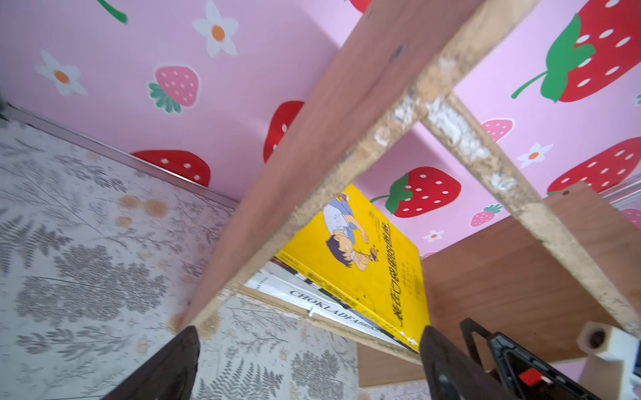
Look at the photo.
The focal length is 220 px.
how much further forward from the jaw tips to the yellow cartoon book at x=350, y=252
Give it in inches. Roughly 5.3 in.
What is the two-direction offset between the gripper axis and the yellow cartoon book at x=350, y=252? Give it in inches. 1.8 in right; 2.3 in down.
